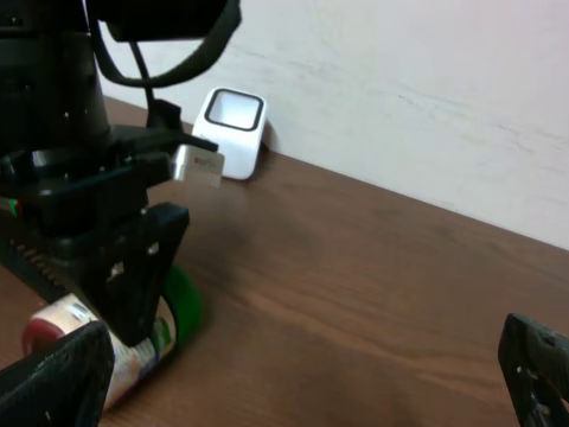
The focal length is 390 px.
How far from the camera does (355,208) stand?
0.52m

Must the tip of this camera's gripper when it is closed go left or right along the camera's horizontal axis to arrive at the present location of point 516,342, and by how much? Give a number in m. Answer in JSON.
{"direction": "right", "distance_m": 0.050}

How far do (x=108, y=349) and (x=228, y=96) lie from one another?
485mm

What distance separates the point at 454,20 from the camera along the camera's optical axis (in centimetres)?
47.5

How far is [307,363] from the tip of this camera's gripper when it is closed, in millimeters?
217

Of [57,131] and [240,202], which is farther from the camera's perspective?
[240,202]

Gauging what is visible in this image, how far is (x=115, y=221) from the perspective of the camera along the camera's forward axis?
17.3 centimetres

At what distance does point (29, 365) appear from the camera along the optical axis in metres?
0.07

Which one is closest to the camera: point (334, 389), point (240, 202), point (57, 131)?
point (57, 131)

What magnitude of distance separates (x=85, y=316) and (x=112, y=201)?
8.0 cm

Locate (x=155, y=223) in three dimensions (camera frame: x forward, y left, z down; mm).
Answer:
(185, 61, 5)

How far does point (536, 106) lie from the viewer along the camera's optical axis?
1.606 feet

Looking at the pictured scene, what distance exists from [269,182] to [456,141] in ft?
0.89

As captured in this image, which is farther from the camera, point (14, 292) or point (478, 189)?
point (478, 189)

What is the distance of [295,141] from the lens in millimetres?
610

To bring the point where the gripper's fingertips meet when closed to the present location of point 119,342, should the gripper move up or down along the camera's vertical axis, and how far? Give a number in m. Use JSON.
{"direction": "down", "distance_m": 0.035}

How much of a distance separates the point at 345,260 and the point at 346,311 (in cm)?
7.7

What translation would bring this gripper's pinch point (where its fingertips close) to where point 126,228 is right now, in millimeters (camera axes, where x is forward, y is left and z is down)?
(80, 74, -28)

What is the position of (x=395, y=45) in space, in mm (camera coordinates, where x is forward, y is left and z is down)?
(507, -149, -225)

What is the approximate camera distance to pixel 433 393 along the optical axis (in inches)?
11.65

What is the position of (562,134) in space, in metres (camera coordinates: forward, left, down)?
(0.496, -0.372, -0.105)

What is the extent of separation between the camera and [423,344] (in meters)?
0.34

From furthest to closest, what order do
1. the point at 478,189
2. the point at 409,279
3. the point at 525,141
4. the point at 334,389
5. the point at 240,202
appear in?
the point at 478,189 > the point at 525,141 > the point at 240,202 > the point at 409,279 > the point at 334,389

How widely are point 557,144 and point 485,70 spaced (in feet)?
0.47

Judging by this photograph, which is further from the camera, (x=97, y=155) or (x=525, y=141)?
(x=525, y=141)

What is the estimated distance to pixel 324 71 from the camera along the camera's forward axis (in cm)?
54.9

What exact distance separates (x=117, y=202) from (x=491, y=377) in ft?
1.07
